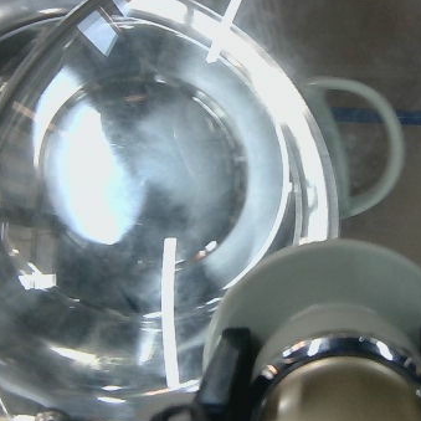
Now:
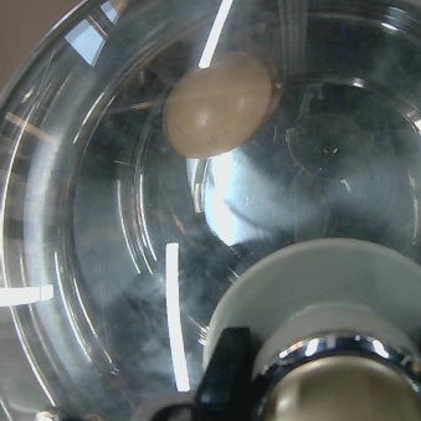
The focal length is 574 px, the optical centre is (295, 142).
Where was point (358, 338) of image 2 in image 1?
moved
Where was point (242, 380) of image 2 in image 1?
on the gripper
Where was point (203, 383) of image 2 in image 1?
on the gripper
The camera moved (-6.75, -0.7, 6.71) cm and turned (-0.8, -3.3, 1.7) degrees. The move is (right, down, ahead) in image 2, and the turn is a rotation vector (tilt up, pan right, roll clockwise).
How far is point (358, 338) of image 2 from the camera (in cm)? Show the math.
In image 1: it moved, so can't triangulate
Depth ≈ 13.0 cm
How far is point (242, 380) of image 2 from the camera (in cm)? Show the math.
In image 1: it moves with the camera, so can't triangulate
Depth ≈ 13.3 cm
